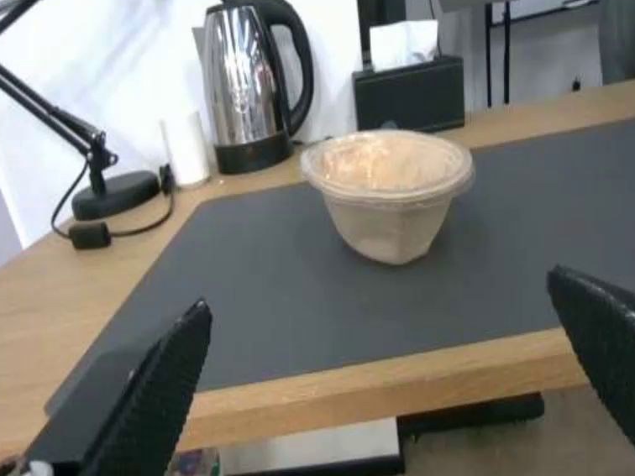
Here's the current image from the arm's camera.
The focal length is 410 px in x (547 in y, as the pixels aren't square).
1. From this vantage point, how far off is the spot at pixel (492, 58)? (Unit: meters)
About 2.617 m.
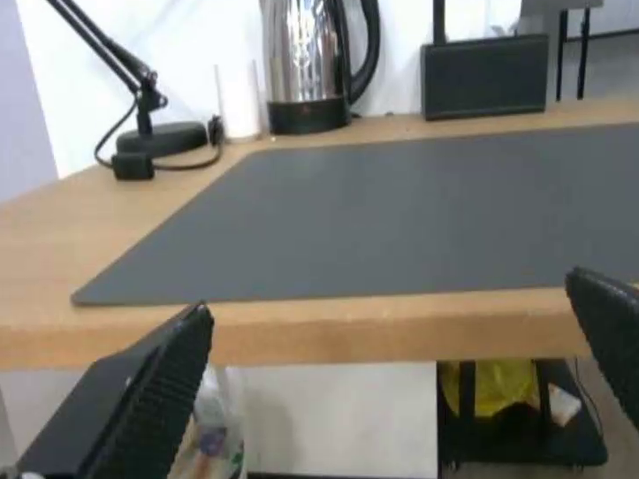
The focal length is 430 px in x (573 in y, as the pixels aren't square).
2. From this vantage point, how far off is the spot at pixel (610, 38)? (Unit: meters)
About 2.437 m.
